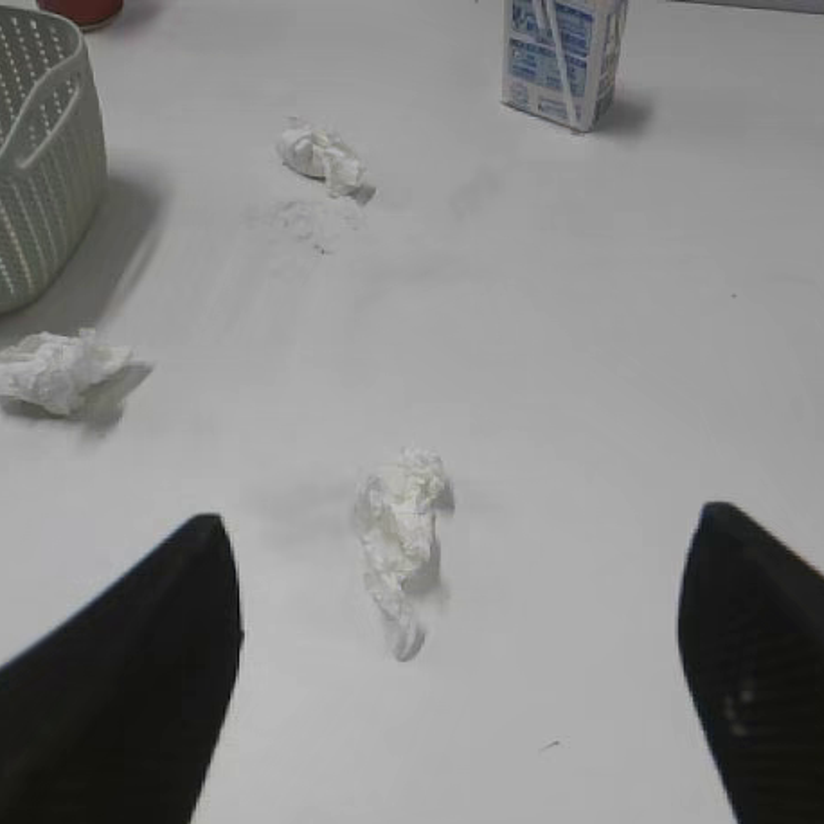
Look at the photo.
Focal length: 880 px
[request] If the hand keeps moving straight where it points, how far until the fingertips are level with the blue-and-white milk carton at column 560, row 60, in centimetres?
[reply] It's 44.0 cm.
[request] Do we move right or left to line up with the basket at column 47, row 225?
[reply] Should be left.
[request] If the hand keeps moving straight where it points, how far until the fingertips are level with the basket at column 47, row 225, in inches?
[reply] It's 12.3 in.
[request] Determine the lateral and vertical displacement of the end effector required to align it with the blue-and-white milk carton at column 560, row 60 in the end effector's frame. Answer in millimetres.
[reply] The gripper should go 63 mm right and 40 mm up.
